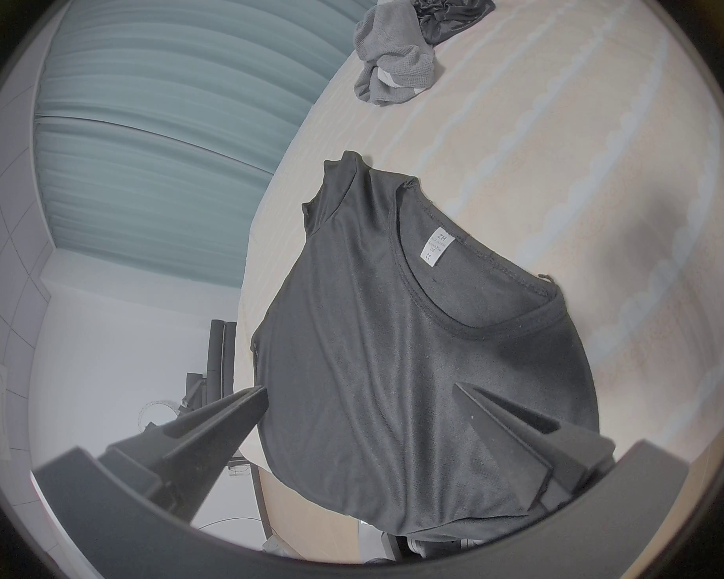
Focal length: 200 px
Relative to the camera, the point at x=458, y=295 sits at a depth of 15.2 cm.
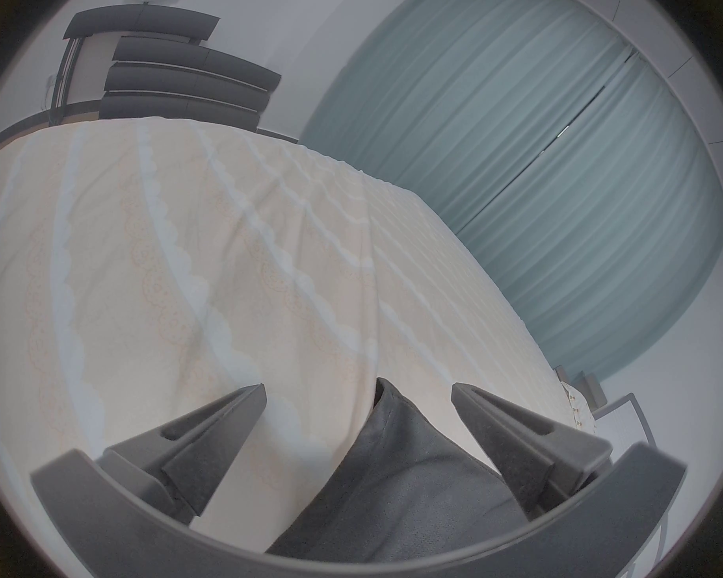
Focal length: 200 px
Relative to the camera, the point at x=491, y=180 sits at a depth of 105.8 cm.
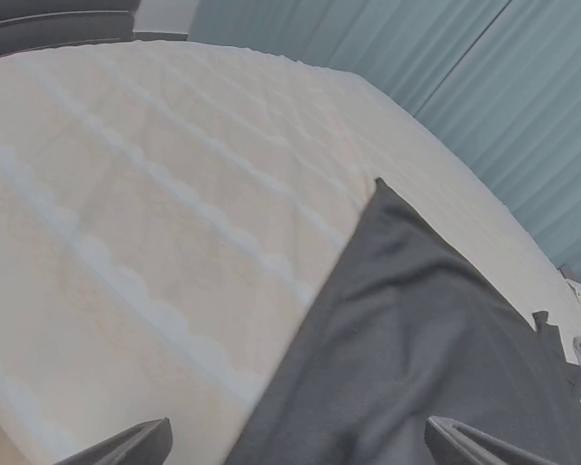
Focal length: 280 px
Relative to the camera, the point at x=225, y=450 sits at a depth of 9.9 cm.
